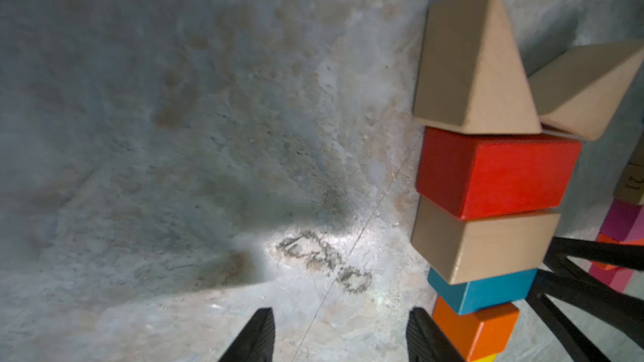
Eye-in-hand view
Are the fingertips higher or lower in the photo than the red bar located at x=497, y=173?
The fingertips are lower in the photo.

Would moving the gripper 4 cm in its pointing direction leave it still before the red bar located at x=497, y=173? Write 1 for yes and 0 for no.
0

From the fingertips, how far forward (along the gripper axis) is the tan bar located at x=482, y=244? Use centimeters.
Approx. 1.8 cm.

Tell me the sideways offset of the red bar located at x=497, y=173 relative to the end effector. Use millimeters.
Just about 60 mm right.

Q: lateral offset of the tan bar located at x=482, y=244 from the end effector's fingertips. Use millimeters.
It's 60 mm right.

